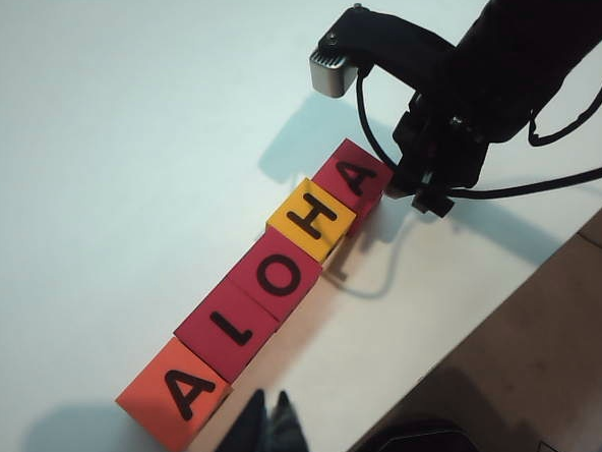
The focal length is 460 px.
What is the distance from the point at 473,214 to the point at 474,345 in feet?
2.752

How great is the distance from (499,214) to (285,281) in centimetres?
22.6

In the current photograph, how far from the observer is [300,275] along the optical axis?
0.334 m

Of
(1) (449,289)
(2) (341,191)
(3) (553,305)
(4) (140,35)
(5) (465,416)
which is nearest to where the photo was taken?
(2) (341,191)

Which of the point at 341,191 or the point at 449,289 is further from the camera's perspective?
the point at 449,289

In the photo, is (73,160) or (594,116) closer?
(73,160)

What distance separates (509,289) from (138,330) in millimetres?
311

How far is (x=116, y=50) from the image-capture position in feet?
1.488

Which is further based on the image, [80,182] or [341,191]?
[80,182]

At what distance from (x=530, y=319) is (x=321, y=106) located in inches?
39.43

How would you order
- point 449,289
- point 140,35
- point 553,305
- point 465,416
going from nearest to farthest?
point 449,289 → point 140,35 → point 465,416 → point 553,305

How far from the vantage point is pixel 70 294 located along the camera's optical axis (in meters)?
0.364

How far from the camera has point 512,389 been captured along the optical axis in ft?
3.681

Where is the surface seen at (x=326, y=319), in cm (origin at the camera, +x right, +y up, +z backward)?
(2.1, -7.6, -37.5)

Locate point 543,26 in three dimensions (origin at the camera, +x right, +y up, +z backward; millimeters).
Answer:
(117, 96, -220)

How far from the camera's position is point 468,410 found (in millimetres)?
1095

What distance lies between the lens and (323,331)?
37.1 cm

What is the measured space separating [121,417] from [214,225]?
159mm

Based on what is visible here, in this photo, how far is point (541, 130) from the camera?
0.472 m

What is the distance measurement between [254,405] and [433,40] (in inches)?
10.09

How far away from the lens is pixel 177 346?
307mm

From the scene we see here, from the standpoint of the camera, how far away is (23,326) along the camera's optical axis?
1.155 feet

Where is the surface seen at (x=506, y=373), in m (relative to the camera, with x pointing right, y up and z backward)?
(0.510, -0.364, -1.135)
